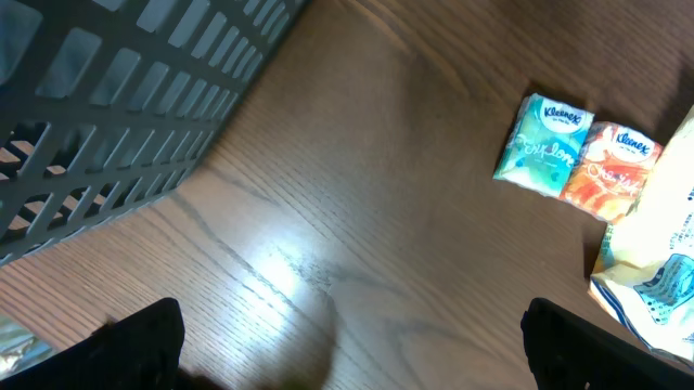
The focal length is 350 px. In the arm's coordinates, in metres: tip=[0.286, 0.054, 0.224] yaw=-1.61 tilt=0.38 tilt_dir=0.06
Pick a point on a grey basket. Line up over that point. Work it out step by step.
Grey basket: at (128, 72)
Spot straight below the gripper: (357, 213)
Offset right in the picture ~ -0.098 m
Offset up in the picture ~ 0.082 m
Picture right, in the arm's axes = (cos(yaw), sin(yaw)) = (cos(-1.61), sin(-1.61)) = (-0.039, -0.999)
Picture up, in the arm's axes = (-sin(yaw), cos(yaw)) = (0.999, -0.039)
Move = offset right * picture right + offset up * picture up = -0.098 * (-0.039, -0.999) + 0.082 * (0.999, -0.039) = (0.086, 0.095) m
Target = tip + move = (0.286, 0.054) + (0.086, 0.095) = (0.372, 0.149) m
Distance to move = sqrt(0.086**2 + 0.095**2) = 0.128 m
Already lined up (within 0.02 m)? 0.128 >= 0.02, so no
